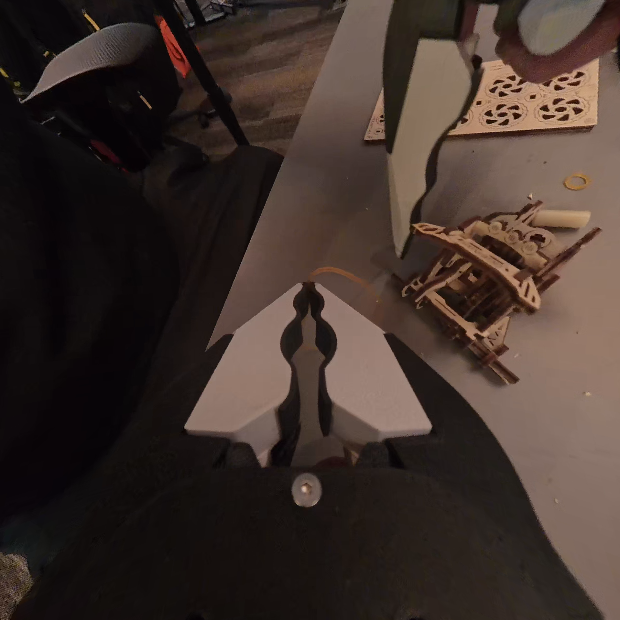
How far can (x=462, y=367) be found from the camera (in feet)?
0.507

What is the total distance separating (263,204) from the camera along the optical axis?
275mm

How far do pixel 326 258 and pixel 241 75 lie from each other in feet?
7.746

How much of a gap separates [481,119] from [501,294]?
0.597ft

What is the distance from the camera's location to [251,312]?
216 mm

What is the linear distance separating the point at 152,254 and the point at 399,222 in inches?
8.85

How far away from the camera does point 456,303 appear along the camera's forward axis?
152 mm

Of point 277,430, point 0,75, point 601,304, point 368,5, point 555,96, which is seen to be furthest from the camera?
point 368,5

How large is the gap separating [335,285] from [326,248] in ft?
0.118

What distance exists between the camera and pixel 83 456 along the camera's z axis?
0.690 ft

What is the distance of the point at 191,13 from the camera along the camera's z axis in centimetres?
235.6

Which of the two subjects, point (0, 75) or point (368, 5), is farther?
point (368, 5)

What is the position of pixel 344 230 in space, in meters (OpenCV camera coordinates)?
(0.029, -0.067, 0.218)

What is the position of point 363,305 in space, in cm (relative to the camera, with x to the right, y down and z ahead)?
(3.9, -0.4, 18.9)

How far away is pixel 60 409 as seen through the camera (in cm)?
18.9

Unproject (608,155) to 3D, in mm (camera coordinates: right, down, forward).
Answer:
(200, -104, 174)

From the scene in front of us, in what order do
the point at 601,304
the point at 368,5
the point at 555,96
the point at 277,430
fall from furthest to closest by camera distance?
1. the point at 368,5
2. the point at 555,96
3. the point at 601,304
4. the point at 277,430

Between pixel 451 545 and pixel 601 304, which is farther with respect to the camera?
pixel 601 304

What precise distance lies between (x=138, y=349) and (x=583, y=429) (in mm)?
303

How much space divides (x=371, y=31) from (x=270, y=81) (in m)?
1.834

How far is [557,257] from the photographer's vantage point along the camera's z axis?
11.9 cm

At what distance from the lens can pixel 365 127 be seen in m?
0.258
